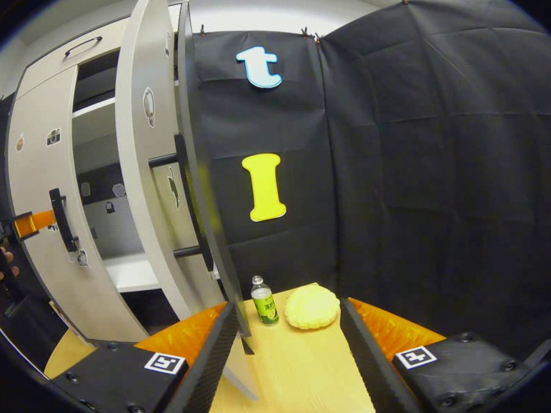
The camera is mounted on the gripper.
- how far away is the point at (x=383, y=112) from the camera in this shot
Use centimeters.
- 63.2 cm
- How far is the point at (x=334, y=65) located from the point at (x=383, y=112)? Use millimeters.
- 329 mm
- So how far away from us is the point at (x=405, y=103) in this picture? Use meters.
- 0.559 m
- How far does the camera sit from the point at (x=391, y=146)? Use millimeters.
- 646 mm
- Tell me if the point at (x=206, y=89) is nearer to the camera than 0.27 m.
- no
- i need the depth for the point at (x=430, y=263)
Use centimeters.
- 60.5 cm
